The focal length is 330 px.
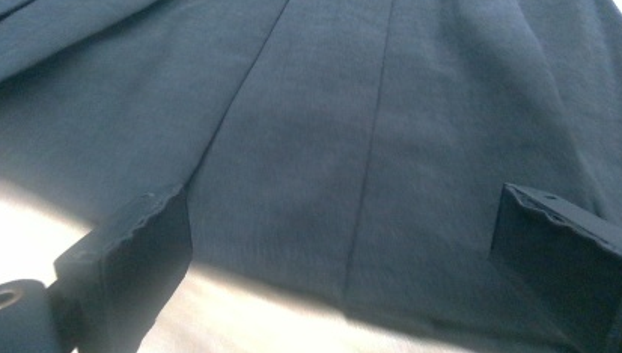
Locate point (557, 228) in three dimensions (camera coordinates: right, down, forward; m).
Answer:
(0.052, 0.011, 0.068)

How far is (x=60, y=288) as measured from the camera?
5.7cm

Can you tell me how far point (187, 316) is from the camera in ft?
0.352

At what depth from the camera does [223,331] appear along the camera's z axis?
0.341 ft

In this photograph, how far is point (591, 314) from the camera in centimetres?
6.3

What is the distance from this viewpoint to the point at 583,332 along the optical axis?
6.4 cm

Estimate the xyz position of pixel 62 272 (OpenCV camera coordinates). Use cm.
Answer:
(-4.4, 1.7, 5.7)

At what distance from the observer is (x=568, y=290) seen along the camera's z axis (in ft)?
0.219

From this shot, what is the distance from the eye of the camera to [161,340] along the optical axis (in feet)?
0.356

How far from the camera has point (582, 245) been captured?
6.3 cm

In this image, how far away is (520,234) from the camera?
7.8 centimetres
